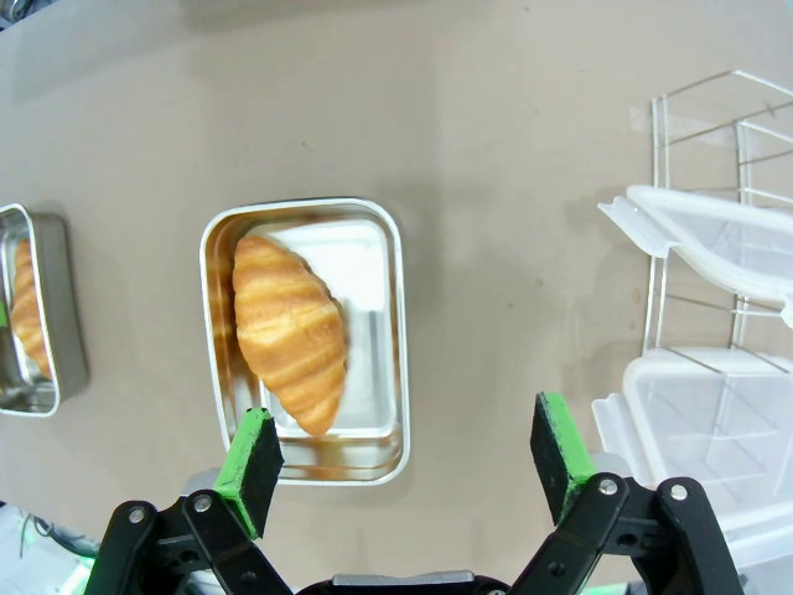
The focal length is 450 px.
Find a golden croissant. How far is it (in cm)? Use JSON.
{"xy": [290, 327], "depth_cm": 27.7}
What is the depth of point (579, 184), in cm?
29.6
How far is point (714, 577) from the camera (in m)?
0.06
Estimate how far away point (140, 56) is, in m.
0.30
